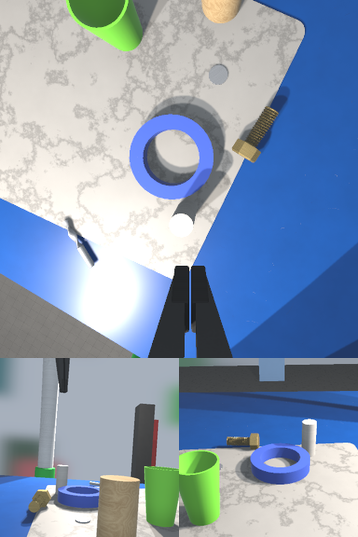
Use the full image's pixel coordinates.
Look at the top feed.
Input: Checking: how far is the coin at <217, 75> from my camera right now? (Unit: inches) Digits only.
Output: 14.1
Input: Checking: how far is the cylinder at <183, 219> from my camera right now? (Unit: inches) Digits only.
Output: 12.6
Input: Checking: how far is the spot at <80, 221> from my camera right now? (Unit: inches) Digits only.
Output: 16.3
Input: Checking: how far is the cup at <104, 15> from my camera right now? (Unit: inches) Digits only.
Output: 13.4
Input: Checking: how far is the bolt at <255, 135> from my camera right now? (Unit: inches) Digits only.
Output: 13.4
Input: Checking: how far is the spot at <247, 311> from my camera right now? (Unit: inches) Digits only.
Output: 15.9
